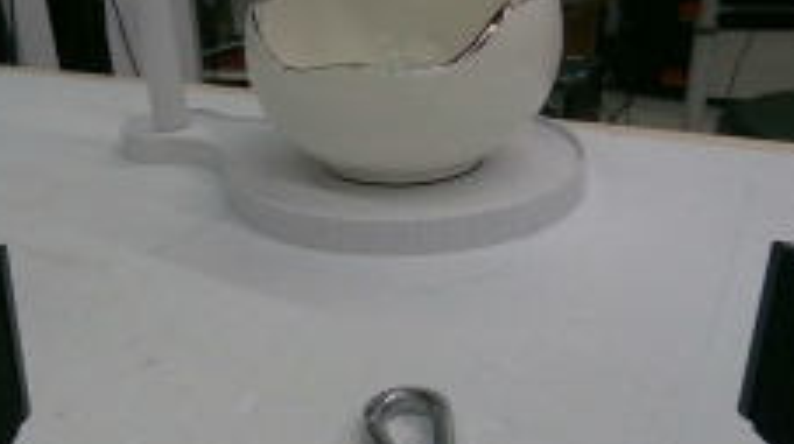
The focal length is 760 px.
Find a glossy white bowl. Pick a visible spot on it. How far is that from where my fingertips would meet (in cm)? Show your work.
Where the fingertips would meet: at (360, 288), depth ≈ 11.2 cm
Glossy white bowl: at (407, 19), depth ≈ 36.4 cm
Ahead = object depth − fingertip depth = 36.4 − 11.2 = 25.2 cm
Right of the fingertips ≈ 4.3 cm
Down from the fingertips ≈ -11.4 cm
Distance = √(ahead² + right² + down²) = √(25.2² + 4.3² + (-11.4)²) = 28.0 cm
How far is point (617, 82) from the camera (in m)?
2.663
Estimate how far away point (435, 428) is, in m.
0.197
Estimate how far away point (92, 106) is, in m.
0.548
